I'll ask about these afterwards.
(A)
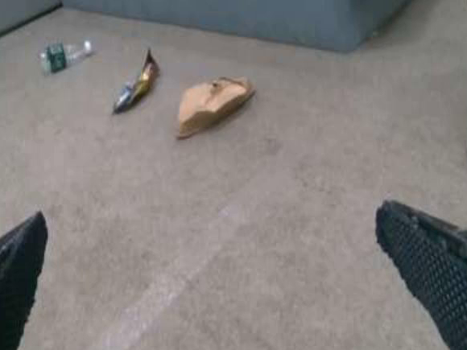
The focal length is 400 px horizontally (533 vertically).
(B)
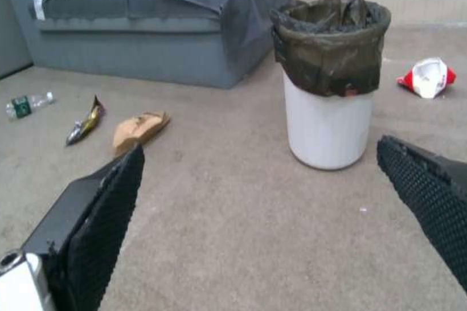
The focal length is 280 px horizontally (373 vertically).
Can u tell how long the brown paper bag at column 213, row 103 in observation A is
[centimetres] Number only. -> 17
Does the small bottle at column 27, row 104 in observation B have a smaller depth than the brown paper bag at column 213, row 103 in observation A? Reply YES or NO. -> NO
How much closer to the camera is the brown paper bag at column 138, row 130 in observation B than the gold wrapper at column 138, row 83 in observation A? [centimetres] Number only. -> 13
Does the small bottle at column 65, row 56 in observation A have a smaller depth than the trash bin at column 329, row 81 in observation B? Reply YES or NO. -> NO
